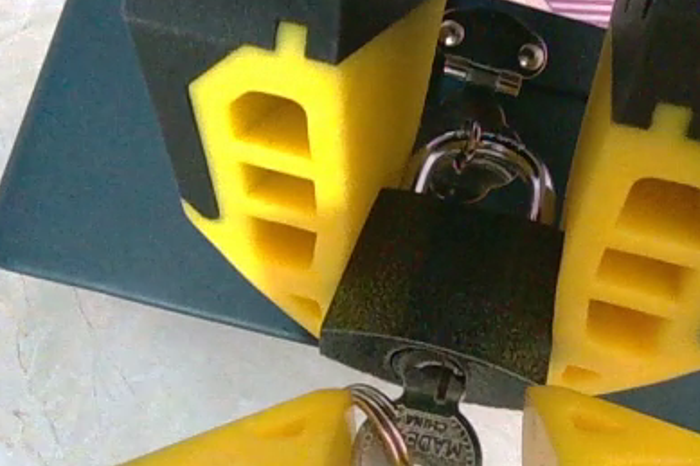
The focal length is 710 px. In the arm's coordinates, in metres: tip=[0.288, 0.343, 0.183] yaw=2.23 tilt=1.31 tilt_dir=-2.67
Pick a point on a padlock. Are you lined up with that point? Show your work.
Padlock: pixel (439, 285)
Where the gripper would land if lowered straight down: (425, 434)
Gap right in the image ≈ -0.004 m
Gap up in the image ≈ 0.017 m
Image right, in the arm's axes = (cos(yaw), sin(yaw)) = (cos(2.23), sin(2.23)) = (-0.612, 0.790)
Image up, in the arm's axes = (-sin(yaw), cos(yaw)) = (-0.790, -0.612)
Move = gap right × image right + gap up × image up = -0.004 × (-0.612, 0.790) + 0.017 × (-0.790, -0.612) = (-0.011, -0.014) m
Target = tip + move = (0.288, 0.343) + (-0.011, -0.014) = (0.277, 0.329) m
Distance to move = √((-0.011)² + (-0.014)²) = 0.018 m
Lined up (within 0.02 m)? 0.018 < 0.02, so yes
